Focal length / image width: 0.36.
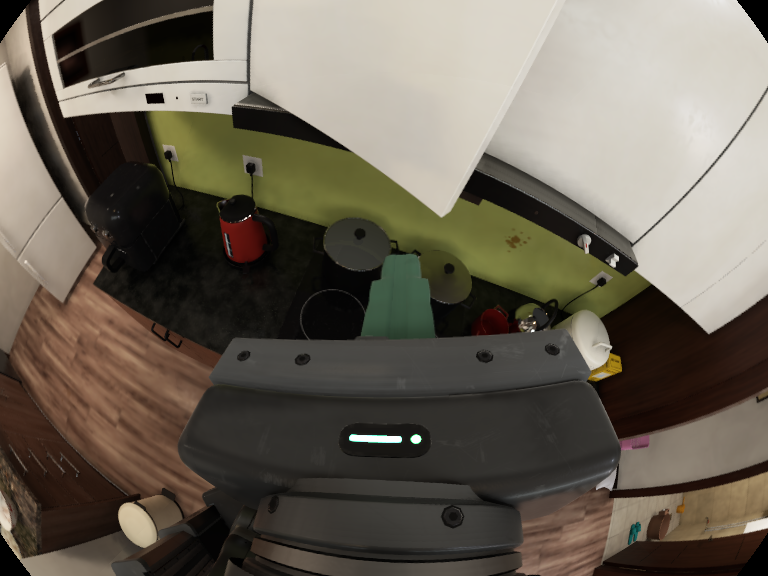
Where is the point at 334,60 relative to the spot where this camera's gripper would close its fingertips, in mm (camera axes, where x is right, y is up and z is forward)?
(-57, 203, 30)

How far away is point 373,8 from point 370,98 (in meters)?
0.085

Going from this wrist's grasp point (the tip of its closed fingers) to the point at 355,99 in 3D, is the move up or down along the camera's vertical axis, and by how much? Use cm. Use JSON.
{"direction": "up", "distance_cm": 16.2}

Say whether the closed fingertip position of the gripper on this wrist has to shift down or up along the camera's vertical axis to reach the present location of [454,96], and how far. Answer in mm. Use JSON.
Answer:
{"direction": "up", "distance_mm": 123}

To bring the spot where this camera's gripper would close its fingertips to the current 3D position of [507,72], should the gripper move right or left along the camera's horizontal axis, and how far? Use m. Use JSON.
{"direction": "right", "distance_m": 0.066}

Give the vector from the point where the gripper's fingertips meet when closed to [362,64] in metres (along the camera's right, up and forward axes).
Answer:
(-0.029, 0.181, 0.017)

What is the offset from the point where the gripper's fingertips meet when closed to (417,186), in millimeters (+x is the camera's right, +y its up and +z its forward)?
(19, 78, 67)

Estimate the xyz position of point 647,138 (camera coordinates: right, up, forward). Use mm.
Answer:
(367, 208, 213)

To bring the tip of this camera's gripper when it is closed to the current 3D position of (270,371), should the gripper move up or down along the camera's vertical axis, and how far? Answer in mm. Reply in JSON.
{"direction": "down", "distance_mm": 35}

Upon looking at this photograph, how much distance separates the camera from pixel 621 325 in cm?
95.2

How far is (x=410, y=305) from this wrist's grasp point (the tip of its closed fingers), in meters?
0.054

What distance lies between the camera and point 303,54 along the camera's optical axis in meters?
0.207

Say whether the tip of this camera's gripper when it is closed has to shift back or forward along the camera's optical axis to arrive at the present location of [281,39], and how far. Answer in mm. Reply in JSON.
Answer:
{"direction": "forward", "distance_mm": 44}

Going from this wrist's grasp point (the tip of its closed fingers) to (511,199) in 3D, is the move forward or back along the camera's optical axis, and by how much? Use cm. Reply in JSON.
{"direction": "forward", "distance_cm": 16.5}

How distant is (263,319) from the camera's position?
2.622 ft

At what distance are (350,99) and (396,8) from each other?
0.100 meters

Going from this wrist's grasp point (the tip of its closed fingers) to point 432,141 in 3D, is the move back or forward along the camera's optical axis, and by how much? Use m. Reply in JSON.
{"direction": "forward", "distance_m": 0.028}

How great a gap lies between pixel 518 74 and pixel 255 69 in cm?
34.6

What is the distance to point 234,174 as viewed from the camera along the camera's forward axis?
88.2 cm

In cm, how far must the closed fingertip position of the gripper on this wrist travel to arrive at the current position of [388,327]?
6.7
